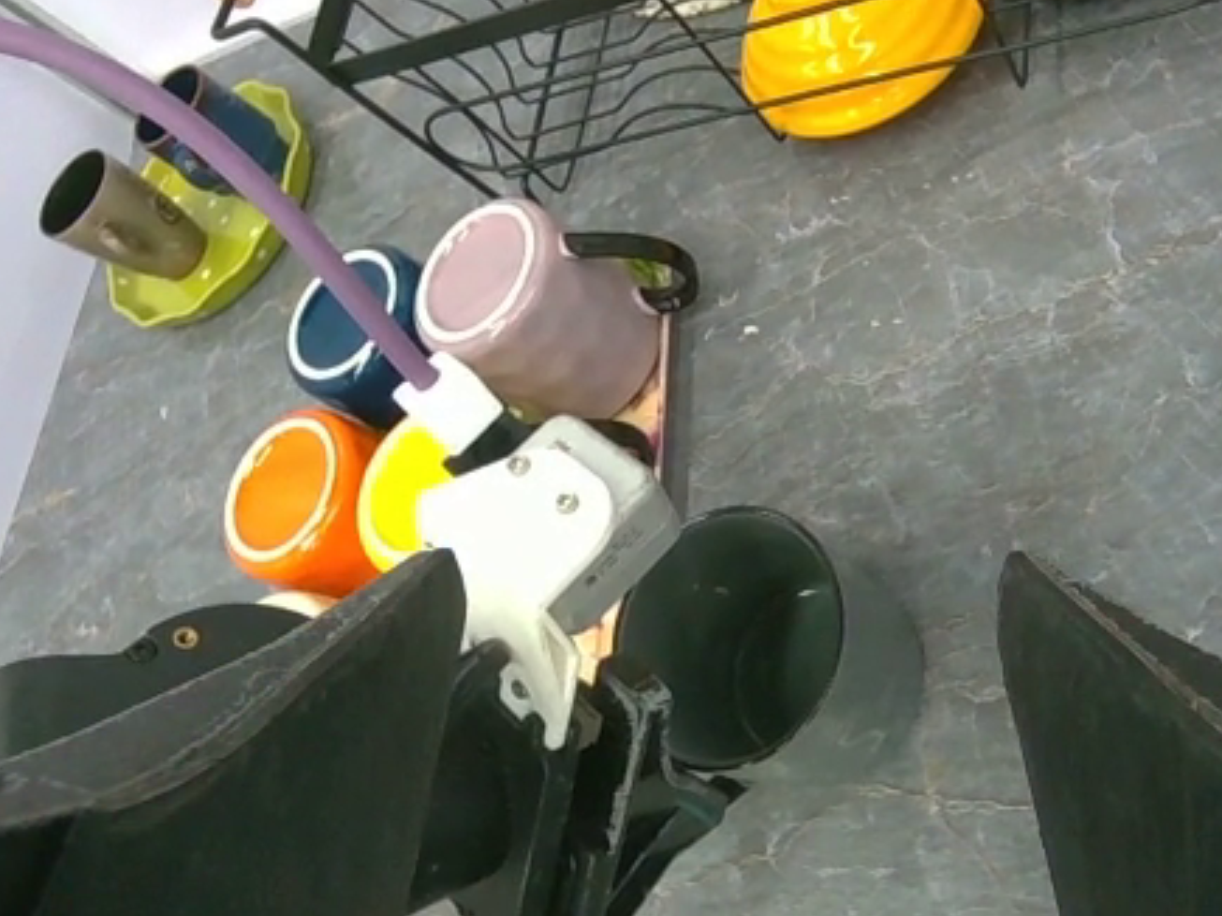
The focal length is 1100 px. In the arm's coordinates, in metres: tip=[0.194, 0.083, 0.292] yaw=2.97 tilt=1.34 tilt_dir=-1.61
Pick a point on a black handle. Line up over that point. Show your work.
Black handle: pixel (588, 245)
Spot straight below the gripper: (1136, 792)
Offset right in the image: about -0.181 m
Offset up in the image: about 0.234 m
Image right, in the arm's axes = (cos(yaw), sin(yaw)) = (cos(2.97), sin(2.97)) = (-0.985, 0.171)
Image up, in the arm's axes = (-sin(yaw), cos(yaw)) = (-0.171, -0.985)
Move = offset right * image right + offset up * image up = -0.181 * (-0.985, 0.171) + 0.234 * (-0.171, -0.985) = (0.138, -0.261) m
Goal = tip + move = (0.194, 0.083) + (0.138, -0.261) = (0.332, -0.178) m
Length of the move = sqrt(0.138^2 + (-0.261)^2) = 0.295 m
Lined up already (within 0.02 m)? 0.295 >= 0.02, so no
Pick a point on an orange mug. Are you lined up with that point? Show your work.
Orange mug: pixel (293, 490)
Spot straight below the gripper: (1136, 792)
Offset right in the image: about -0.334 m
Offset up in the image: about 0.145 m
Image right, in the arm's axes = (cos(yaw), sin(yaw)) = (cos(2.97), sin(2.97)) = (-0.985, 0.171)
Image up, in the arm's axes = (-sin(yaw), cos(yaw)) = (-0.171, -0.985)
Move = offset right * image right + offset up * image up = -0.334 * (-0.985, 0.171) + 0.145 * (-0.171, -0.985) = (0.304, -0.200) m
Goal = tip + move = (0.194, 0.083) + (0.304, -0.200) = (0.498, -0.117) m
Length of the move = sqrt(0.304^2 + (-0.200)^2) = 0.364 m
Lined up (within 0.02 m)? 0.364 >= 0.02, so no
